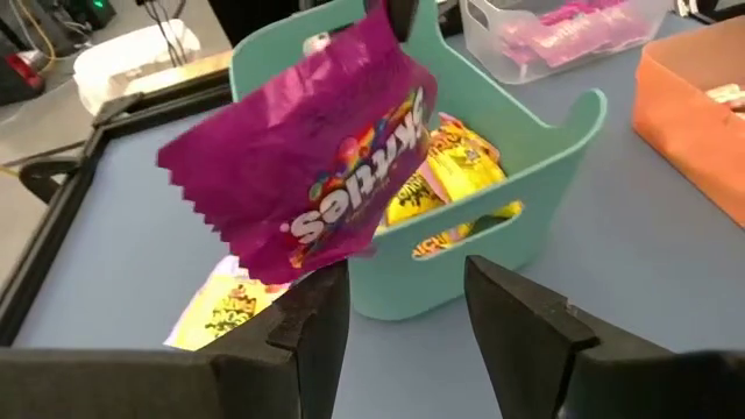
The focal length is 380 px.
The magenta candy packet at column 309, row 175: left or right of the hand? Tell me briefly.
left
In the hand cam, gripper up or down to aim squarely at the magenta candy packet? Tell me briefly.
Should be up.
